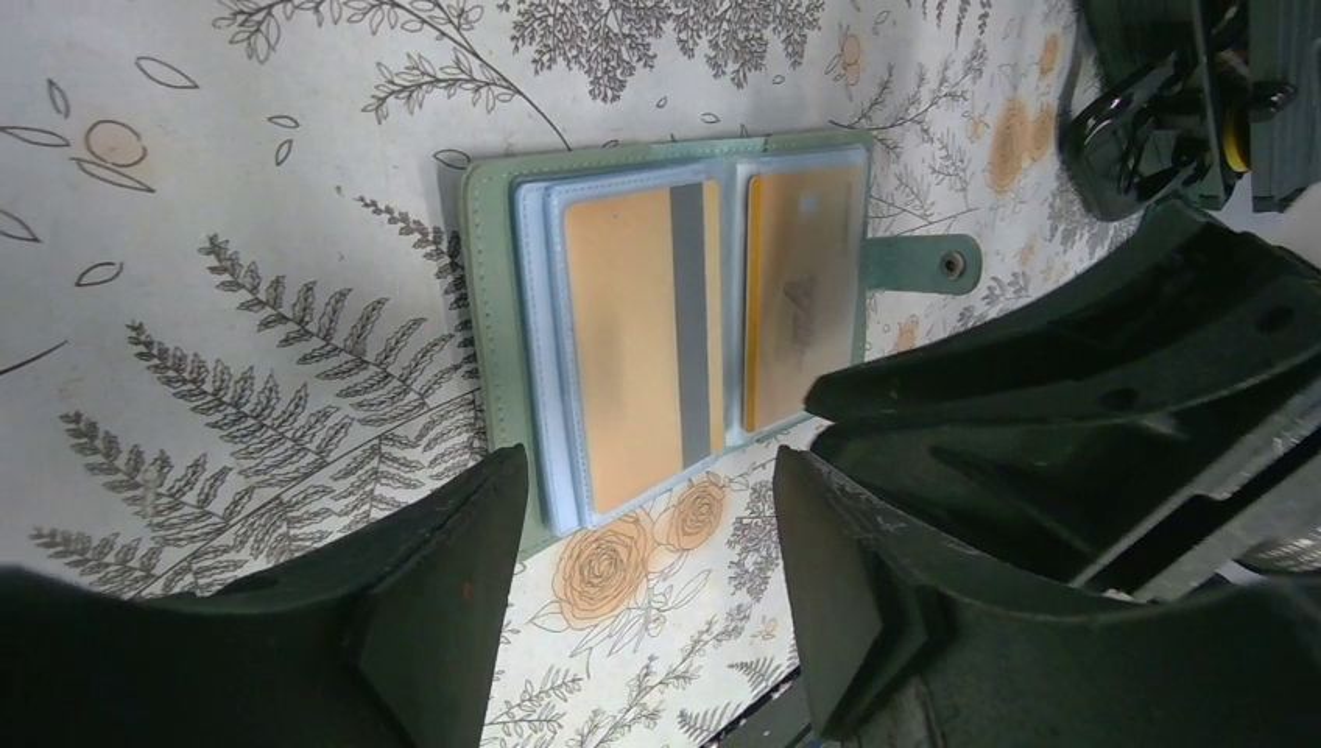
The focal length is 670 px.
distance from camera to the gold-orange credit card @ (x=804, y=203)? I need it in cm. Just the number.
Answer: 21.5
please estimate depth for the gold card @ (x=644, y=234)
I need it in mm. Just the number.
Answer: 173
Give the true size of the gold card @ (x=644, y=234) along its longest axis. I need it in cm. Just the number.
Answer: 8.4
